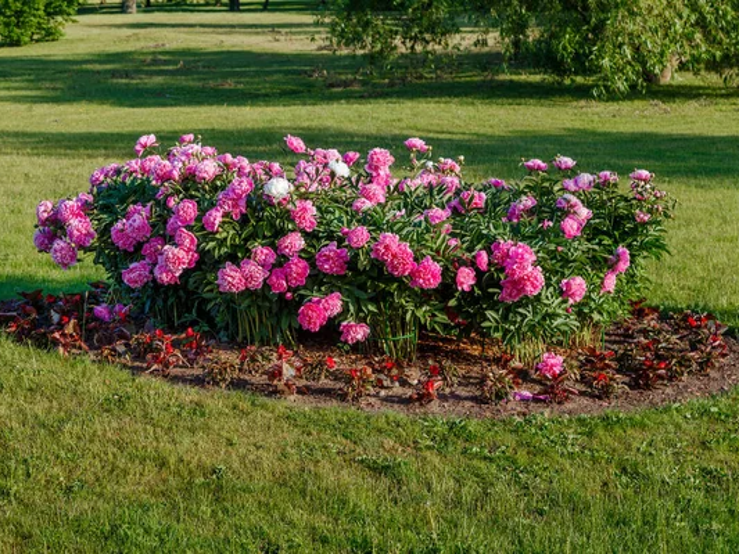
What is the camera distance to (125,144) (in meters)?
16.2

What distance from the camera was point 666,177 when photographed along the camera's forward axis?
12.7 meters

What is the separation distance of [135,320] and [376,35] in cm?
1451

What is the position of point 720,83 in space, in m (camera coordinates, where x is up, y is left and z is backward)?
(4.25, -7.71, -23.86)

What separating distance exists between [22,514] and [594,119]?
16253 mm

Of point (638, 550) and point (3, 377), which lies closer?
point (638, 550)

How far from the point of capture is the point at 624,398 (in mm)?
5362

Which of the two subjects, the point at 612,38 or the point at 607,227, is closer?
the point at 607,227

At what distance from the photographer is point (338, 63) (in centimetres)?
3138

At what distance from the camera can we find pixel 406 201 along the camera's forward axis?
20.8ft

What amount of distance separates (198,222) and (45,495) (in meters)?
2.15

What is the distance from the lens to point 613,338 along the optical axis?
6.38 metres

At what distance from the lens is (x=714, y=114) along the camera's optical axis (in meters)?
19.5

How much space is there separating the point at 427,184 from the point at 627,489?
2801mm

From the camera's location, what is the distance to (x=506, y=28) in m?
18.4

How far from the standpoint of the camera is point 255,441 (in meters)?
4.70

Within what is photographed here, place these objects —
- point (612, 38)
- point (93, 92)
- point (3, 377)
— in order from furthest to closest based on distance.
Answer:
point (93, 92) → point (612, 38) → point (3, 377)

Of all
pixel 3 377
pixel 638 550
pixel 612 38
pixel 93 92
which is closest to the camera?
pixel 638 550

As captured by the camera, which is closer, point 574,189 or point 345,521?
point 345,521

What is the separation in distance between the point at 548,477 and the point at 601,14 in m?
14.3

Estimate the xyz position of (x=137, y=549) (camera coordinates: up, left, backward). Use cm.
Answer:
(-94, 80, -372)

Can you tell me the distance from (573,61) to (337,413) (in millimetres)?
16651

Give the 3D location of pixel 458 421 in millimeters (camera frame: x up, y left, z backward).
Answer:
(-662, -405, -4949)
